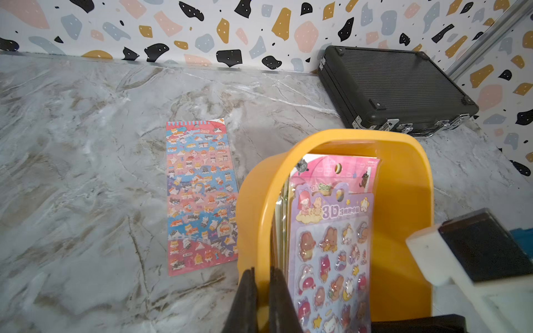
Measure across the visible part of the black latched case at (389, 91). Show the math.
Actual span: about 30.6 cm
Opposite edges: (325, 87), (469, 97)
Apparent span = sqrt((469 - 325)^2 + (97 - 87)^2) = 144 px
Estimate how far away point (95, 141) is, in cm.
26.6
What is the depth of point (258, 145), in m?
0.315
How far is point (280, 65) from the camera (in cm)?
45.0
